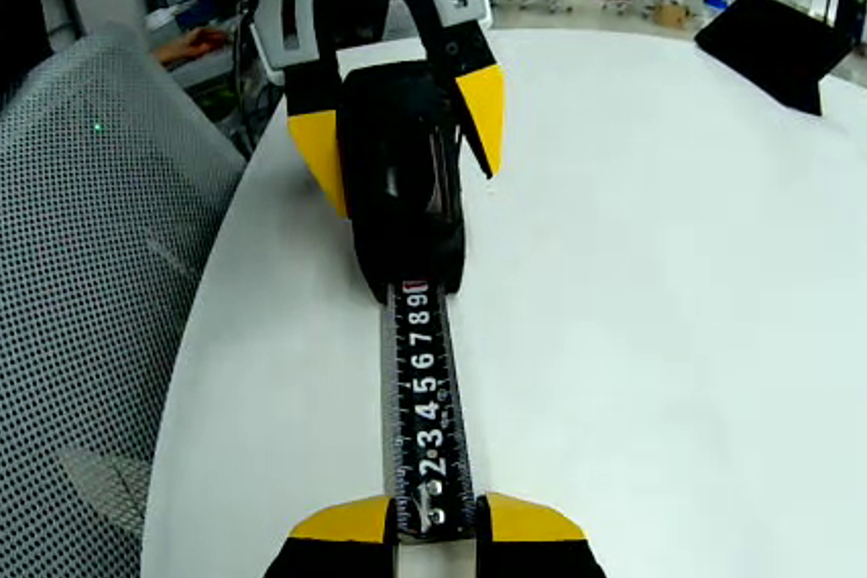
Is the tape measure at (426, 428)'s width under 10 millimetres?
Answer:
No.
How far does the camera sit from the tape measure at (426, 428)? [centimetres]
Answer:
13.0 centimetres.
